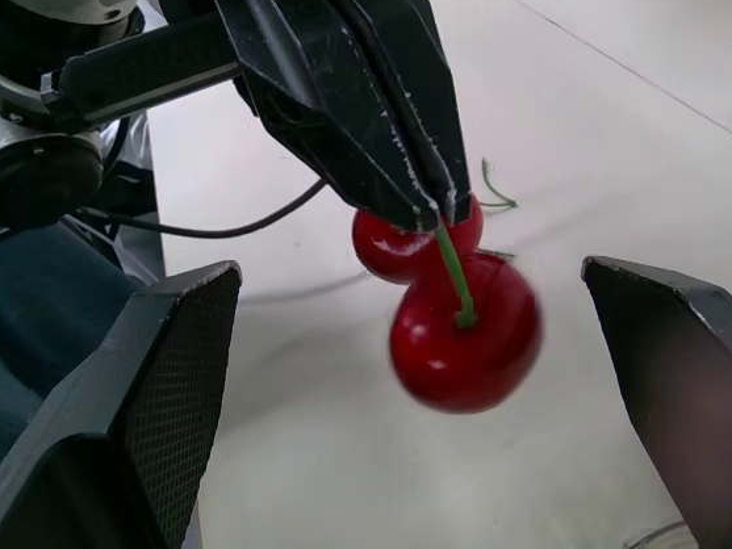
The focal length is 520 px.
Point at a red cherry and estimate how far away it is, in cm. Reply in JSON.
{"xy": [459, 371], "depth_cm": 9.4}
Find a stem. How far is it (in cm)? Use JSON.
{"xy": [467, 318], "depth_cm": 9.5}
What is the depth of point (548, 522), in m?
0.220
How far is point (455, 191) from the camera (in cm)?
7.9
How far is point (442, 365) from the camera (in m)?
0.095
